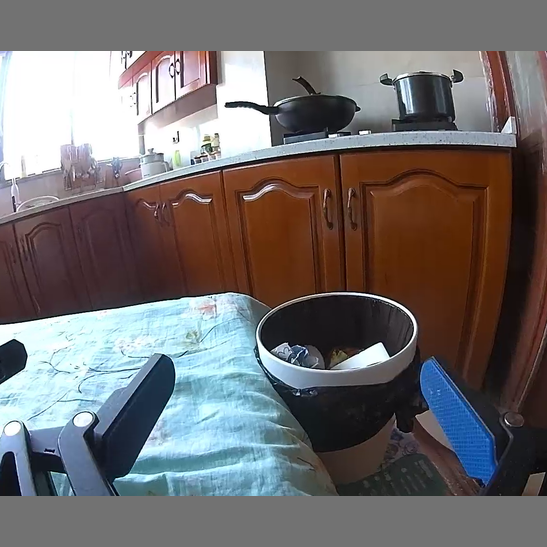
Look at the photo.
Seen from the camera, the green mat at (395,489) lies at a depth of 33 cm.
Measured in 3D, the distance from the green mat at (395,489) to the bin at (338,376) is 26 cm.
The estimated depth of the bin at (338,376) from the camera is 27 cm.
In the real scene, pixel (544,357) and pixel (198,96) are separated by 188 cm, point to point.
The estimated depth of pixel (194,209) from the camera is 121 cm.
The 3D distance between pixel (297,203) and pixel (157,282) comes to 107 cm.
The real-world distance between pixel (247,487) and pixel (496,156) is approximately 75 cm.
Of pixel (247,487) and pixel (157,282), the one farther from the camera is pixel (157,282).
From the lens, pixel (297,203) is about 88 cm away.
